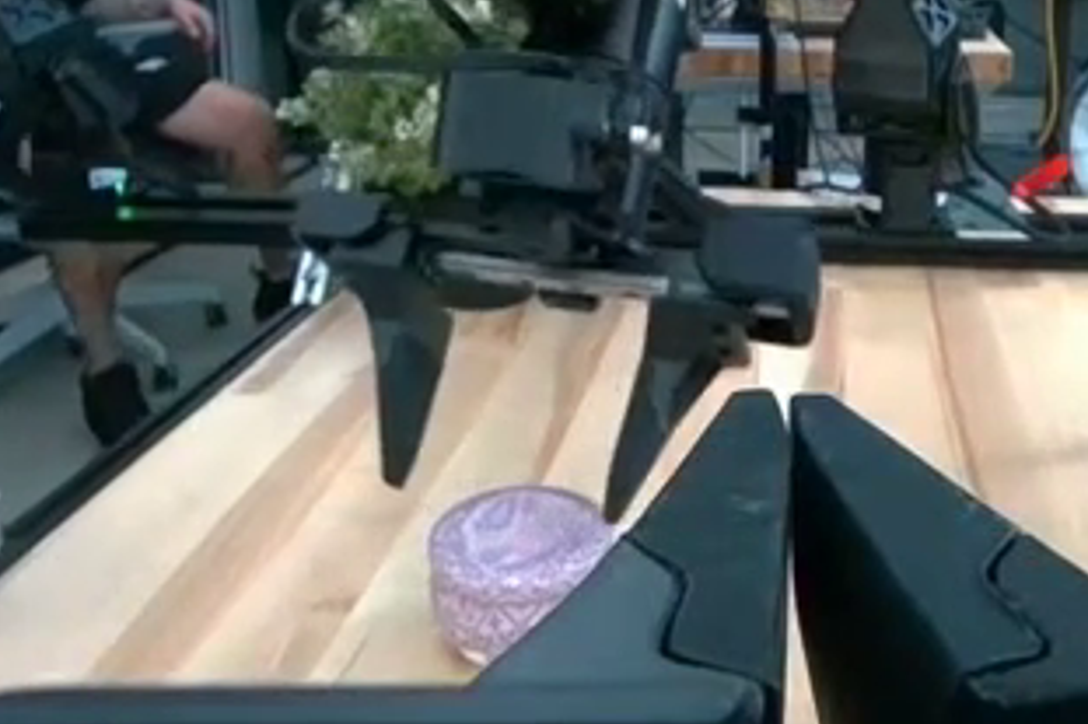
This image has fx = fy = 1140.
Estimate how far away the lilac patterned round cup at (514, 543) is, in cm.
36.9
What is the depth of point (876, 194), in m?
0.785
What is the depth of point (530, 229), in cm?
38.4
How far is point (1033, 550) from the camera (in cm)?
7.4
